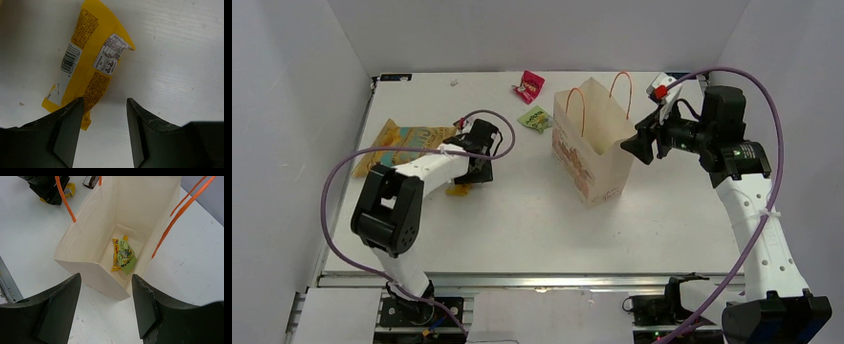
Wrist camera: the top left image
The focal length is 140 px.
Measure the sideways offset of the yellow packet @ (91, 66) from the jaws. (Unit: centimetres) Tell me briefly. Looks like 1.2 centimetres left.
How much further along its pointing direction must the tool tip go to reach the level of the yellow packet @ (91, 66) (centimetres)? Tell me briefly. Around 1.7 centimetres forward.
